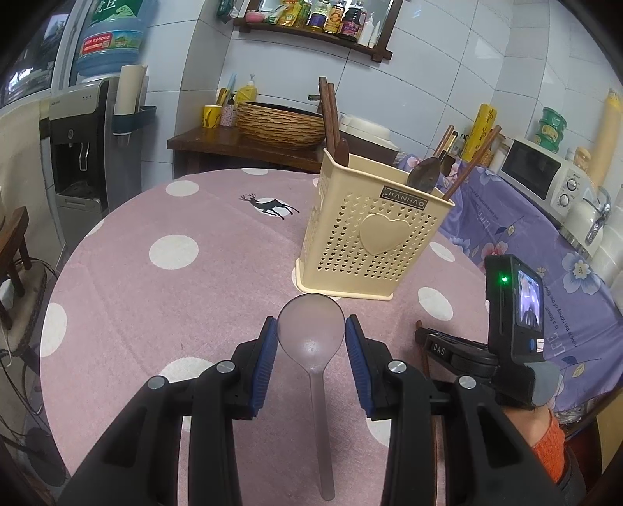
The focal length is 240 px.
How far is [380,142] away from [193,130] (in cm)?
72.9

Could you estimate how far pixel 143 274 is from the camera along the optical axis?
22.7 cm

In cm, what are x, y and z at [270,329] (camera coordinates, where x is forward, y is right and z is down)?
(10.9, -2.0, 3.2)

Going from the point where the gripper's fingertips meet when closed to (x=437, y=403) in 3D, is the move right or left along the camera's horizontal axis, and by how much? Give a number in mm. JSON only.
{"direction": "right", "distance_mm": 40}

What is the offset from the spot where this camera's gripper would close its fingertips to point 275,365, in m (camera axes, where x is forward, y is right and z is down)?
(0.068, -0.033, 0.058)

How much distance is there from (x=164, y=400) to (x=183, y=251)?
25.7 centimetres

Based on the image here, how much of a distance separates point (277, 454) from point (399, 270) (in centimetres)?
23.2

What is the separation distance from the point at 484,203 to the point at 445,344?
3.113 ft

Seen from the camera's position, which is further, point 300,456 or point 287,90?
point 287,90

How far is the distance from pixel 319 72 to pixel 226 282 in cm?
112.8

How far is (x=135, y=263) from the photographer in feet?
0.77

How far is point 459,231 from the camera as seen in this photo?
0.92 m

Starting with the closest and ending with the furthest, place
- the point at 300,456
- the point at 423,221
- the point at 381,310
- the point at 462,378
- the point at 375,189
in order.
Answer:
the point at 462,378
the point at 300,456
the point at 375,189
the point at 423,221
the point at 381,310

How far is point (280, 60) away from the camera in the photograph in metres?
0.83

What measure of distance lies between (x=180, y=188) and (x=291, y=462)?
18.03 inches

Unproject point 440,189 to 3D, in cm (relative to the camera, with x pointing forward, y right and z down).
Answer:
(80.7, 49.9, -28.1)

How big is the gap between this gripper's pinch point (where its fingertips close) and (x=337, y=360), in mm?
110

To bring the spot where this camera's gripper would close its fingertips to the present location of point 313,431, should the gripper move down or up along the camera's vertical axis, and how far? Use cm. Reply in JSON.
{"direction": "down", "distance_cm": 10.3}

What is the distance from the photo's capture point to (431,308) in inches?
12.42

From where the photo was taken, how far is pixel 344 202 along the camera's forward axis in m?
0.21

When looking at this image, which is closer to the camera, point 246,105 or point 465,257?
point 465,257

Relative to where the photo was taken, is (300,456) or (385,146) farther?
(385,146)

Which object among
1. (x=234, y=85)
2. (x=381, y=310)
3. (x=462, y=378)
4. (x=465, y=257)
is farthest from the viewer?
(x=234, y=85)

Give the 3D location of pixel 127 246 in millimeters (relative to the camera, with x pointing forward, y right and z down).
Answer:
(249, -248, -20)

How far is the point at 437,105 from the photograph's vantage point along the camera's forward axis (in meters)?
0.96

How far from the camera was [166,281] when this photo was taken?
0.23m

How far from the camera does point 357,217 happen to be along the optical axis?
219mm
